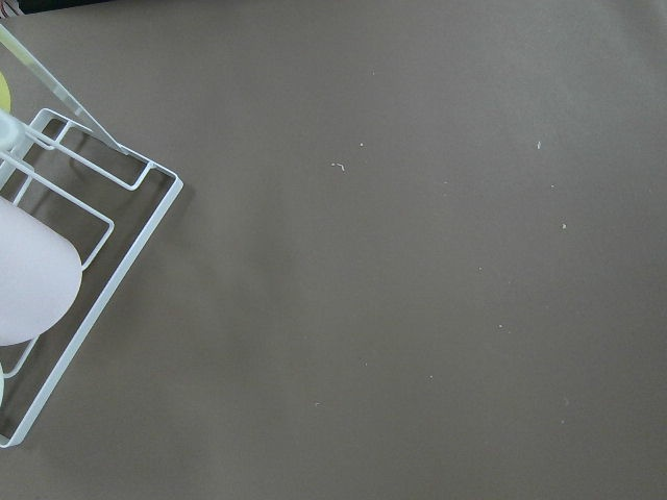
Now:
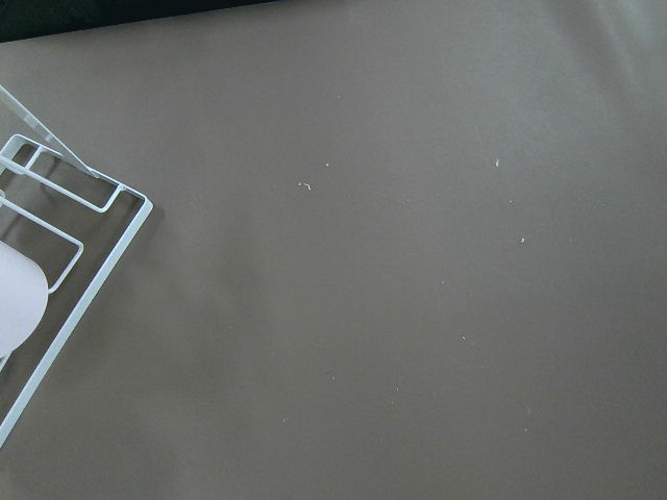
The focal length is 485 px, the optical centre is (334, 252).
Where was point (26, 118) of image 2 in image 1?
[56, 90]
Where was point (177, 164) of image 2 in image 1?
[208, 141]
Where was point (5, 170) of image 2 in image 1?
[34, 144]
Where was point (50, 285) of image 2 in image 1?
[83, 262]
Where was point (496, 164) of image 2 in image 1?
[538, 146]
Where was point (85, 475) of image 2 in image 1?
[116, 454]
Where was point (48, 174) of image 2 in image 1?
[77, 149]
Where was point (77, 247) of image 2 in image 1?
[107, 224]
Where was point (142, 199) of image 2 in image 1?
[172, 177]
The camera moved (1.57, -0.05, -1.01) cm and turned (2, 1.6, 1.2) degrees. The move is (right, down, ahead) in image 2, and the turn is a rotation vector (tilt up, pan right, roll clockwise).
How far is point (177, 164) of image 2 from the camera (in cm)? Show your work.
In image 1: (208, 141)
Lens distortion: small
With the camera's turn undone = (208, 141) rotated by (-2, -1.6, -1.2) degrees = (192, 161)
Parallax in x = 192 − 177 = 15 px
Pixels from centre = 192 − 334 = -142 px
Depth = (focal length × move right − pixels from centre × move ahead) / parallax = (485 × 1.57 − (-142) × (-1.01)) / 15 = (761.45 − 143.42) / 15 = 618.03 / 15 = 41.2 cm
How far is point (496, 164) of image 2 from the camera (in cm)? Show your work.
In image 1: (538, 146)
Lens distortion: small
With the camera's turn undone = (538, 146) rotated by (-2, -1.6, -1.2) degrees = (519, 161)
Parallax in x = 519 − 496 = 23 px
Pixels from centre = 519 − 334 = 185 px
Depth = (focal length × move right − pixels from centre × move ahead) / parallax = (485 × 1.57 − 185 × (-1.01)) / 23 = (761.45 − (-186.85)) / 23 = 948.3 / 23 = 41.2 cm
